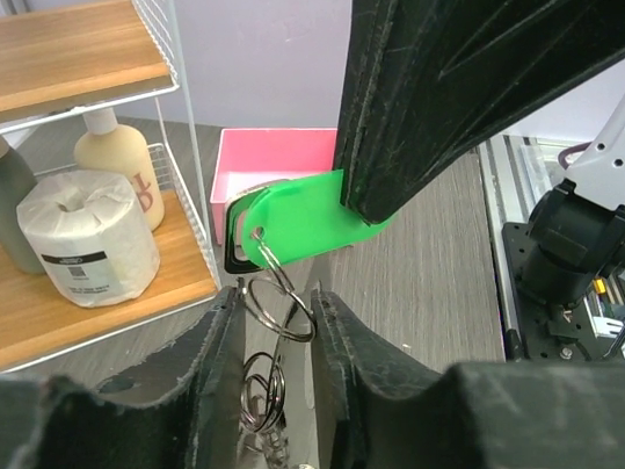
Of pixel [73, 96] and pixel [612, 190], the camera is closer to pixel [73, 96].
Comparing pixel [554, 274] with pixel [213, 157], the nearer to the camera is pixel [554, 274].
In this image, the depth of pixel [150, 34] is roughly 15 inches.
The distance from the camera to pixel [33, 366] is 17 inches.
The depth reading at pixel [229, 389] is 4 inches.
